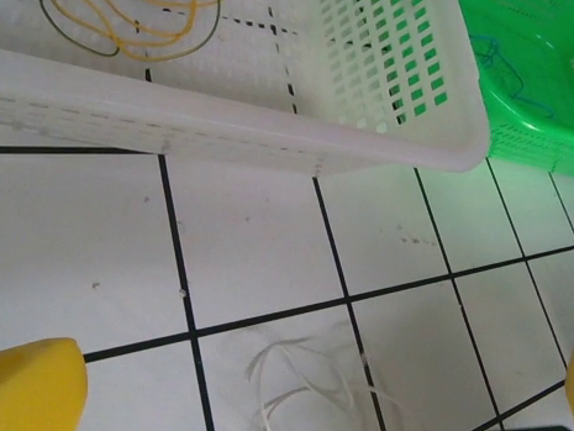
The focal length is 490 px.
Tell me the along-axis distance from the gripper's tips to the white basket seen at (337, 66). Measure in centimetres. Still 27.3cm.
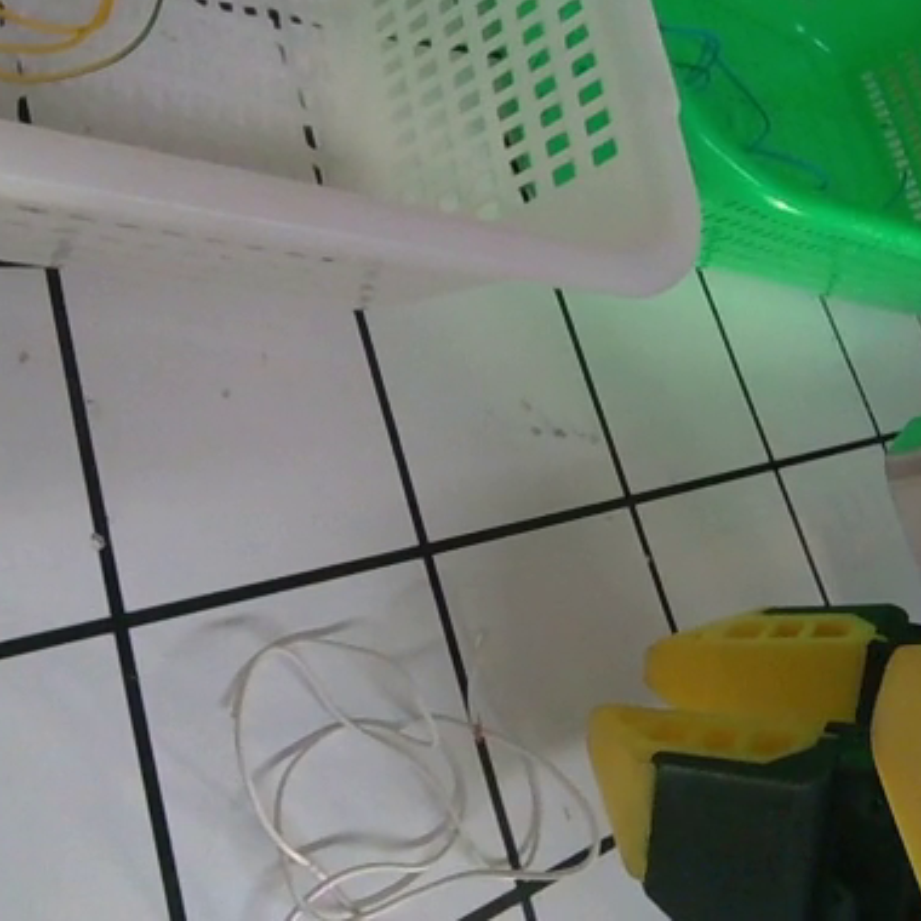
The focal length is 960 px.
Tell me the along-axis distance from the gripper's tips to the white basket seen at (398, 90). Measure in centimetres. Still 27.5cm.
